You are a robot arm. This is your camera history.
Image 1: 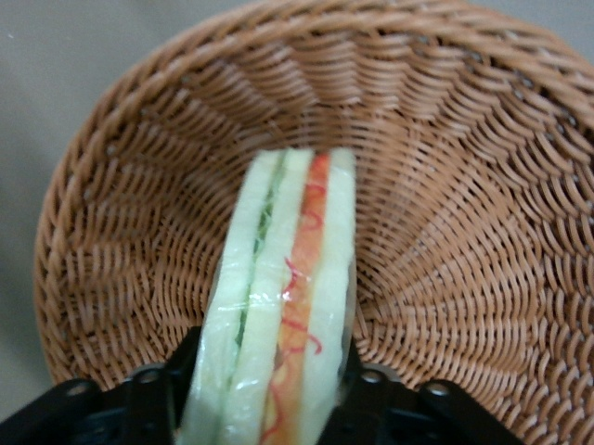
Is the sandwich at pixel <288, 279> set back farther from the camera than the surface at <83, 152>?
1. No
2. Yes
1
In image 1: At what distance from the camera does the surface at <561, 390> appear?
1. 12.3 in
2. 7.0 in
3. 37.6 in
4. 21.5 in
2
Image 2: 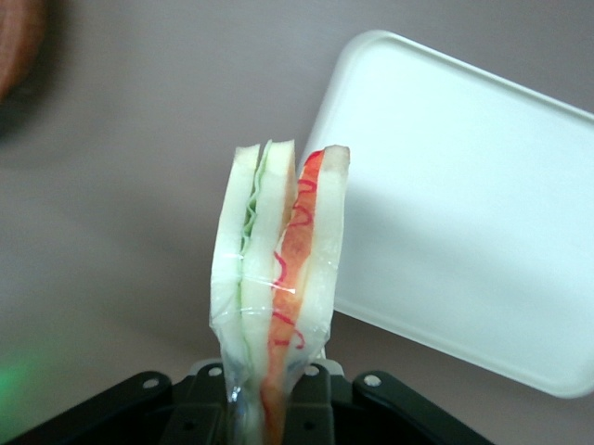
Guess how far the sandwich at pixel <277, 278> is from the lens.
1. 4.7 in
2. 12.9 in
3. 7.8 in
1
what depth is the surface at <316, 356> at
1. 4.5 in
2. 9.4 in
1
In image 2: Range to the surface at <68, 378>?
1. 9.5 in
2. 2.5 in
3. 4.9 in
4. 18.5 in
4
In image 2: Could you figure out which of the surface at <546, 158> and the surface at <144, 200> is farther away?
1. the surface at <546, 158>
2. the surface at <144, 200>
2
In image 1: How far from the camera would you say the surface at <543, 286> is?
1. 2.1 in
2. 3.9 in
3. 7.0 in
3
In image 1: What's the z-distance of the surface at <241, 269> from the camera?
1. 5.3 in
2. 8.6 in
1
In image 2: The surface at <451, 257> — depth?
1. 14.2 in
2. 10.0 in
1
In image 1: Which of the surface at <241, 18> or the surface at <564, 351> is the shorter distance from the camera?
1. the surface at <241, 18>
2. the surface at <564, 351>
1
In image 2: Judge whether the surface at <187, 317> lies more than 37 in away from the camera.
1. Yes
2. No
2
